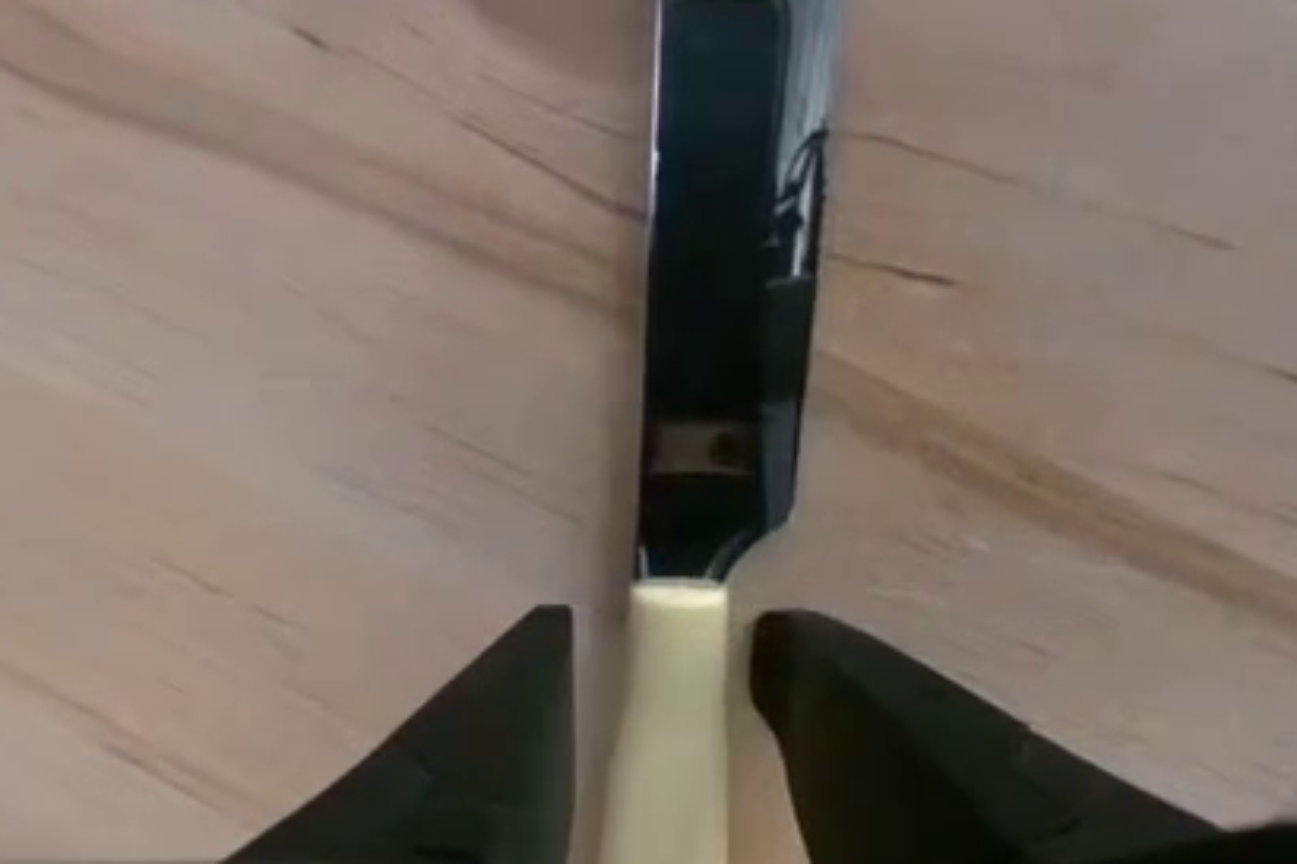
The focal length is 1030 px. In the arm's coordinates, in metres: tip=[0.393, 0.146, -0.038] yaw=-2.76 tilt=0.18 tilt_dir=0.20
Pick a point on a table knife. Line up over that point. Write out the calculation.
Table knife: pixel (665, 751)
Spot straight below the gripper: (679, 641)
Error right in the picture ≈ -0.001 m
Error up in the picture ≈ -0.007 m
Picture right, in the arm's axes = (cos(yaw), sin(yaw)) = (cos(-2.76), sin(-2.76)) = (-0.928, -0.372)
Picture up, in the arm's axes = (-sin(yaw), cos(yaw)) = (0.372, -0.928)
Move = error right × picture right + error up × picture up = -0.001 × (-0.928, -0.372) + (-0.007) × (0.372, -0.928) = (-0.002, 0.007) m
Goal = tip + move = (0.393, 0.146) + (-0.002, 0.007) = (0.391, 0.153) m
Length of the move = √((-0.002)² + 0.007²) = 0.007 m
Already lined up (within 0.02 m)? 0.007 < 0.02, so yes
